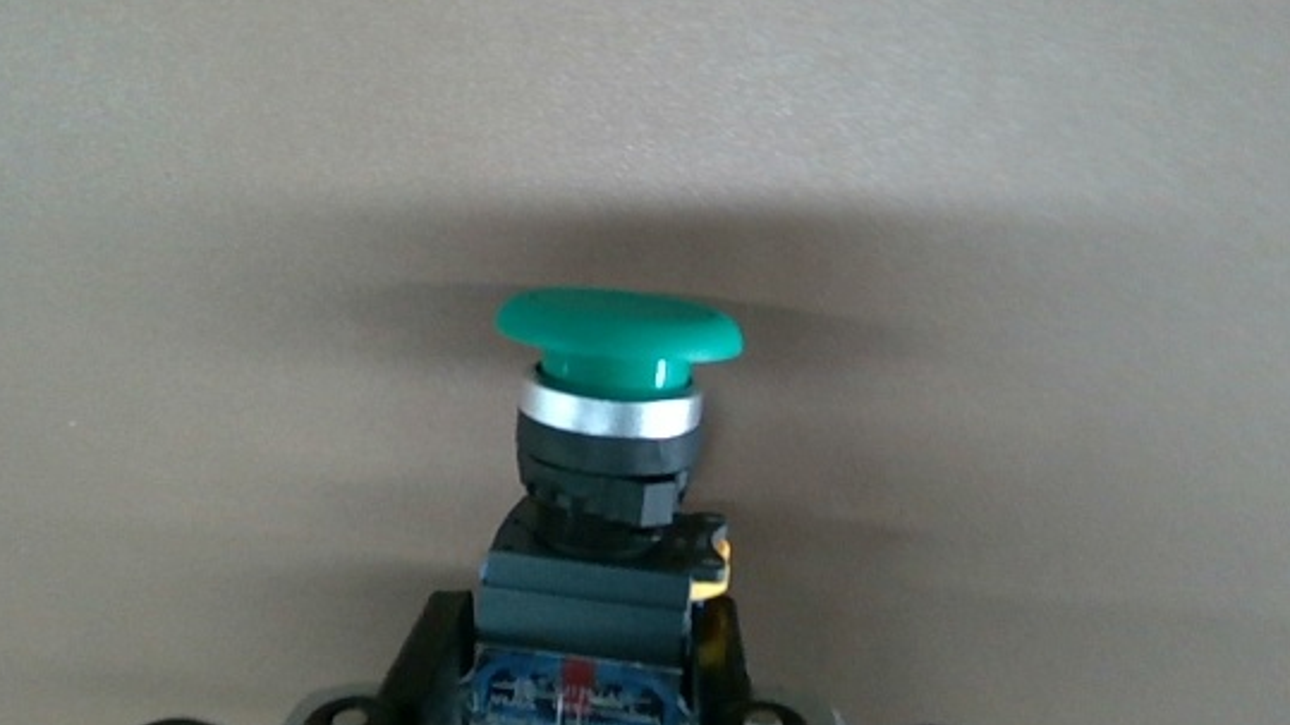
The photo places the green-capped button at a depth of 0.142 m.
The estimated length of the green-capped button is 0.036 m.
